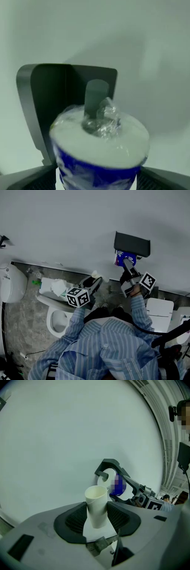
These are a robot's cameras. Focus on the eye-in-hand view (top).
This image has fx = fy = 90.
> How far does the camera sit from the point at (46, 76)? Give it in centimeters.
10.2 cm
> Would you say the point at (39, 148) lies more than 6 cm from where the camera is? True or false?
true
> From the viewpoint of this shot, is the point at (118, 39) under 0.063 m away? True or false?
false
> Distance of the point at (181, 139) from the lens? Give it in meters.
0.152 m
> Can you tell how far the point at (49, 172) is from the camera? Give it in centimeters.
5.8 cm
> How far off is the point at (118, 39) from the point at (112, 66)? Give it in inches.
1.7 in
